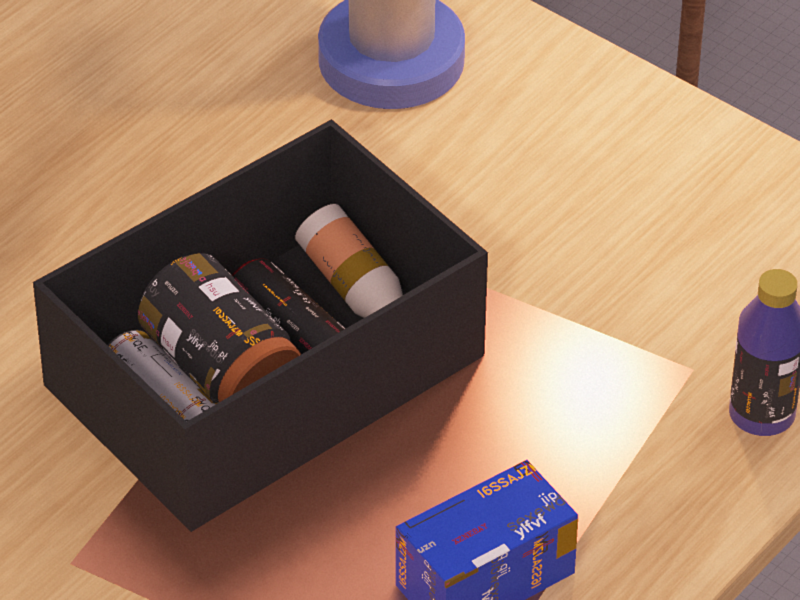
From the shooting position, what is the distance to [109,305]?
8.821ft

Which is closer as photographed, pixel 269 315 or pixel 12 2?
pixel 269 315

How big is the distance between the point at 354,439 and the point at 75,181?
0.384m

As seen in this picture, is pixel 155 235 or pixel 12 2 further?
pixel 12 2

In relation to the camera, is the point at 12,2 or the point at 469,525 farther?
the point at 12,2

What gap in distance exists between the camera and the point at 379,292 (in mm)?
2712

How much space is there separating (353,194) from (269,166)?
85mm

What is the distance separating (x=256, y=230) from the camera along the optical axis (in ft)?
9.057

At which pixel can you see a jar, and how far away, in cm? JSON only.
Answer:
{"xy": [212, 326], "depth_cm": 258.6}

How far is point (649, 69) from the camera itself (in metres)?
2.973

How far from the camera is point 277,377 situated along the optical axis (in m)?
2.550

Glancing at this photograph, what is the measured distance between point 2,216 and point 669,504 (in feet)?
2.091

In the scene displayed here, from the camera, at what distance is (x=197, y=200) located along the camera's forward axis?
2.685m

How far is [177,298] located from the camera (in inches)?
102.57

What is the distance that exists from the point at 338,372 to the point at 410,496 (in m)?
0.115

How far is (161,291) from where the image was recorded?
261.3cm

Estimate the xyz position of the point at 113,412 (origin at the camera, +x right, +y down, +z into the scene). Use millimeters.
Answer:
(-225, 88, 2608)

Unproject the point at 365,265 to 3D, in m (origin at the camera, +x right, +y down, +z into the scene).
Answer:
(-0.028, -0.028, 2.719)
